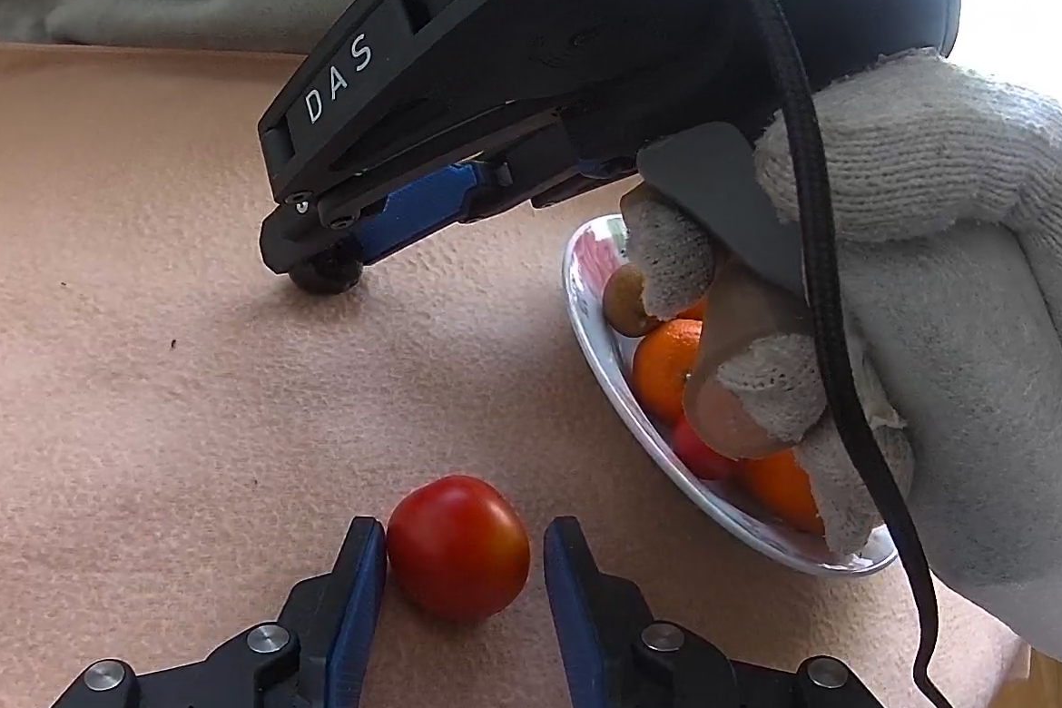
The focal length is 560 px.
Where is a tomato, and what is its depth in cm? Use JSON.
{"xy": [459, 546], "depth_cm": 11.3}
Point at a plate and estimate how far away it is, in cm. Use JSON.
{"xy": [659, 442], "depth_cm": 14.3}
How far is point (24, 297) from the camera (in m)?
0.138
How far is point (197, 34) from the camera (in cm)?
23.5
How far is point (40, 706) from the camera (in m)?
0.078
